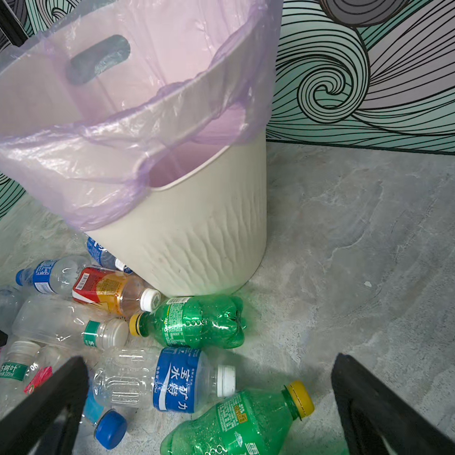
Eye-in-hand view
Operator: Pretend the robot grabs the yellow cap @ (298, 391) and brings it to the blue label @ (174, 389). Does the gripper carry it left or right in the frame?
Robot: left
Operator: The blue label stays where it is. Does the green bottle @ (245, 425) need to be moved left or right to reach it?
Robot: left
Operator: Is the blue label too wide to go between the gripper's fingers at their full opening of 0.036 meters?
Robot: yes
